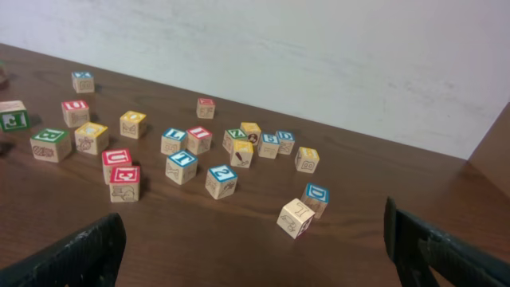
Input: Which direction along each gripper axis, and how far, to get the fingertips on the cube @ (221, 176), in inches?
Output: 1.6in left, then 4.2in down, then 8.4in forward
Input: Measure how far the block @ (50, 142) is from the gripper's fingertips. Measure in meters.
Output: 0.330m
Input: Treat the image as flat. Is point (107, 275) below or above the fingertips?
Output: below
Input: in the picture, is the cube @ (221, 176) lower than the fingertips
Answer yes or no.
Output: no
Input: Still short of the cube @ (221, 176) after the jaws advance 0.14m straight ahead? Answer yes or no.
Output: yes
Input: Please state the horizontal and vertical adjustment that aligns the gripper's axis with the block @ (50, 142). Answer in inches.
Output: 9.7in left, then 2.3in down
